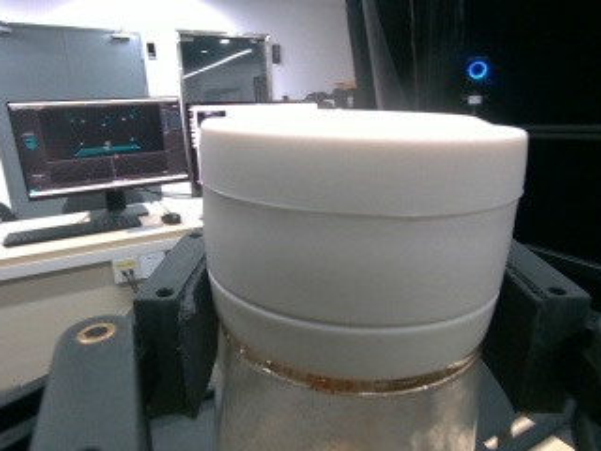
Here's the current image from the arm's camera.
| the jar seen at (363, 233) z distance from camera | 6 cm |
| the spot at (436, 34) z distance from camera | 137 cm |
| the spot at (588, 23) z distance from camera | 106 cm |
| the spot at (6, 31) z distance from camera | 264 cm |
